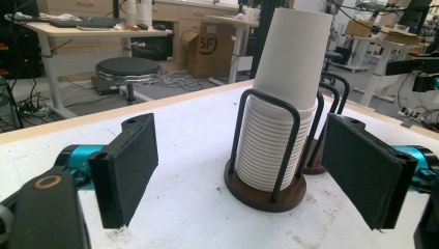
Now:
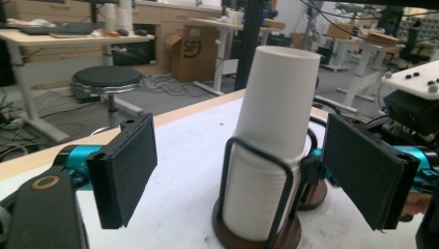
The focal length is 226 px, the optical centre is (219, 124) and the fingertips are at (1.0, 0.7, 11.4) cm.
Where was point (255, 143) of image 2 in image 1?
[269, 93]
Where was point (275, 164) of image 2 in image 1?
[287, 110]
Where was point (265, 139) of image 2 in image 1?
[279, 90]
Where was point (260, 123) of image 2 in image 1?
[275, 76]
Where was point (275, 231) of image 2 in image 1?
[280, 182]
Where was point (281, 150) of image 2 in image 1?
[293, 101]
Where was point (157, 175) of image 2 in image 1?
[175, 139]
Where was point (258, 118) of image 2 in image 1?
[273, 72]
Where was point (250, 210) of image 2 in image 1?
[259, 160]
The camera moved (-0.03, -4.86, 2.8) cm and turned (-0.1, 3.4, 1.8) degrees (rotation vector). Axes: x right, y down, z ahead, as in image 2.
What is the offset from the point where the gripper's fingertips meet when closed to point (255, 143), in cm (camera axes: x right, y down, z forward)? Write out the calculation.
In image 1: (269, 93)
Lens distortion: small
With the camera's turn undone = (269, 93) rotated by (0.1, -3.4, -1.8) degrees = (254, 92)
Disparity in y = 92 - 143 = -51 px
Pixels from centre = 92 - 124 = -32 px
Depth = (focal length * move down - pixels from centre * move ahead) / disparity = (226 * (-4.86) - (-32) * 2.8) / (-51) = (-1098.36 - (-89.6)) / (-51) = -1008.76 / (-51) = 19.8 cm
Right of the camera = (x - centre x) * depth / focal length = (255 - 219) * 19.8 / 226 = 3.2 cm
Down from the camera = (y - centre y) * depth / focal length = (143 - 124) * 19.8 / 226 = 1.7 cm
Offset = (right, down, depth) - fingertips = (3.2, 1.7, 19.8) - (1.0, 0.7, 11.4) = (2.2, 1.0, 8.4) cm
Between the fingers? no
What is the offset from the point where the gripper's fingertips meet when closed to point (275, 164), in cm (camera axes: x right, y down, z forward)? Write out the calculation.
In image 1: (287, 110)
Lens distortion: small
With the camera's turn undone = (287, 110) rotated by (0.1, -3.4, -1.8) degrees = (272, 108)
Disparity in y = 108 - 164 = -56 px
Pixels from centre = 108 - 124 = -16 px
Depth = (focal length * move down - pixels from centre * move ahead) / disparity = (226 * (-4.86) - (-16) * 2.8) / (-56) = (-1098.36 - (-44.8)) / (-56) = -1053.56 / (-56) = 18.8 cm
Right of the camera = (x - centre x) * depth / focal length = (275 - 219) * 18.8 / 226 = 4.7 cm
Down from the camera = (y - centre y) * depth / focal length = (164 - 124) * 18.8 / 226 = 3.3 cm
Offset = (right, down, depth) - fingertips = (4.7, 3.3, 18.8) - (1.0, 0.7, 11.4) = (3.7, 2.6, 7.4) cm
Between the fingers? no
